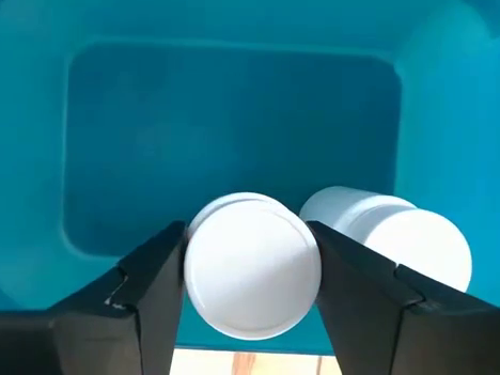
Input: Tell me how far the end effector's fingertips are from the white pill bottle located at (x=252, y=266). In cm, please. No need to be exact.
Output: 2 cm.
